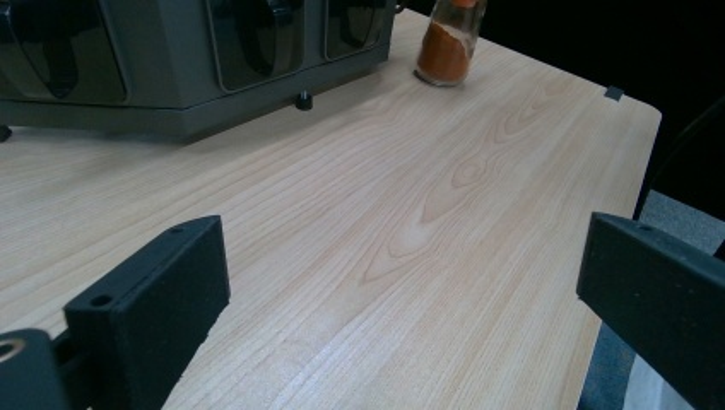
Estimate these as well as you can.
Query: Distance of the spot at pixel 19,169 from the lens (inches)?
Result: 11.0 inches
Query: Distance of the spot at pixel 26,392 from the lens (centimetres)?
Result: 4.6 centimetres
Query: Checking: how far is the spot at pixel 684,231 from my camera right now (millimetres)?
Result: 1109 millimetres
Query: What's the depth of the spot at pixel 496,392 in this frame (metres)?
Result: 0.209 metres
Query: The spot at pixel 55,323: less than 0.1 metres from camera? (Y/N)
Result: N
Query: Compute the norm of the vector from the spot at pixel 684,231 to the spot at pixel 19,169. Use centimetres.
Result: 149.2 centimetres
